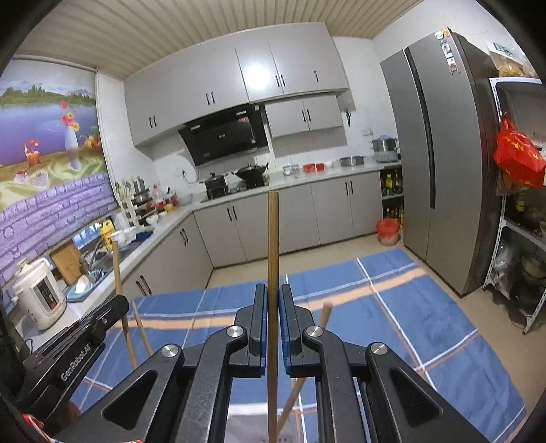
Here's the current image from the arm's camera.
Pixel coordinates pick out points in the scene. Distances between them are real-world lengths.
Operator: Distance from point 257,236 to point 440,221? No need to be exact. Don't use digits.
Robot: One hundred sixty-nine centimetres
Operator: Distance from point 393,185 to point 362,117? No need to be exact. Don't use digits.
Robot: Ninety-seven centimetres
Operator: Distance from point 413,219 to point 198,243? No need to be exact. Don't use digits.
Robot: Two hundred four centimetres
